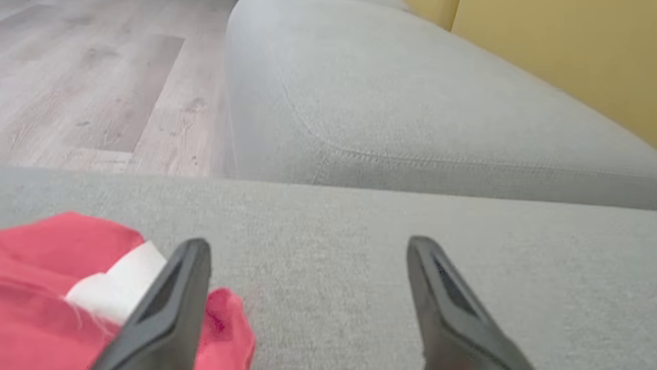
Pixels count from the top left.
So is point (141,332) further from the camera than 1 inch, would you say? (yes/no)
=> yes
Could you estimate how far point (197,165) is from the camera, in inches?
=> roughly 44.8 inches
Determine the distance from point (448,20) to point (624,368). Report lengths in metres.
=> roughly 1.544 metres
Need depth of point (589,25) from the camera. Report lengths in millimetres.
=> roughly 976 millimetres
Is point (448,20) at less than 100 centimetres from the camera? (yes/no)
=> no
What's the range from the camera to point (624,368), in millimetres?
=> roughly 221 millimetres
